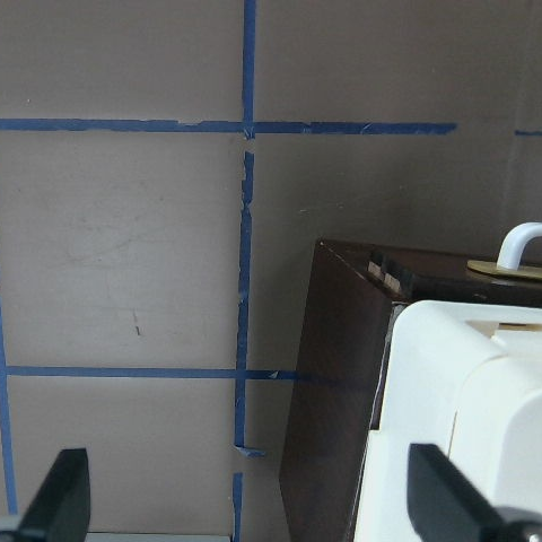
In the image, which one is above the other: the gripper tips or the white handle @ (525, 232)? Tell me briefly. In the image, the white handle @ (525, 232) is above the gripper tips.
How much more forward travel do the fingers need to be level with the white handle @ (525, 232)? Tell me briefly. About 18.9 centimeters.
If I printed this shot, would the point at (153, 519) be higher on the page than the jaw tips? No.
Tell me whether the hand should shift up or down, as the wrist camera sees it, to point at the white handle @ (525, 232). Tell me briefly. It has to go up to point at the white handle @ (525, 232).
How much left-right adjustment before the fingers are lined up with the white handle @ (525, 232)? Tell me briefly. My estimate is 19.5 centimeters right.
